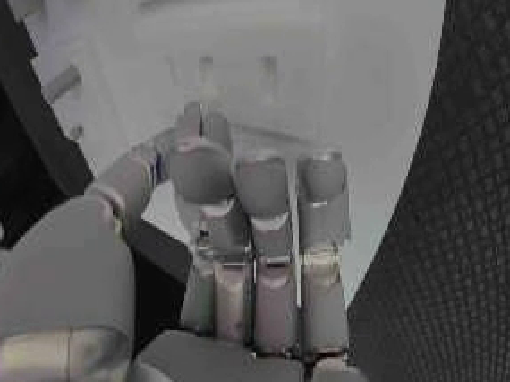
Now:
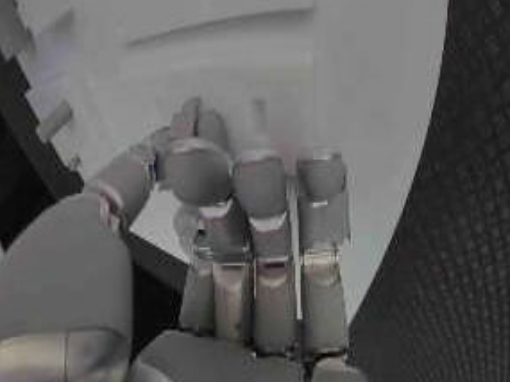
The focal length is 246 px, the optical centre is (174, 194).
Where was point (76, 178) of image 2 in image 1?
[76, 150]
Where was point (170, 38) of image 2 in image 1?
out of view
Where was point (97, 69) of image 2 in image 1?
[108, 30]
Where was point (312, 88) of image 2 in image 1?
[321, 50]
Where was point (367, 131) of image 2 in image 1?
[372, 98]
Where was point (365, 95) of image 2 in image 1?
[371, 62]
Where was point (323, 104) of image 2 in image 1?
[330, 69]
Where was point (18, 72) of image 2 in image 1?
[25, 35]
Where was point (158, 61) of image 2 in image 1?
[171, 22]
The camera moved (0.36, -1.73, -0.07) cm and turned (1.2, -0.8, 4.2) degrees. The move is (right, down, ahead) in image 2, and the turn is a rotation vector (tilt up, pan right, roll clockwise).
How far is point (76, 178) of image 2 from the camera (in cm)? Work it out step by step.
Same point in image 1: (76, 150)
Lens distortion: too large to triangulate
Depth by eye ≈ 41.4 cm
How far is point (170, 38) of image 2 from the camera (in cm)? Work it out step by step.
Same point in image 1: out of view, so can't triangulate
Depth by eye ≈ 12.5 cm
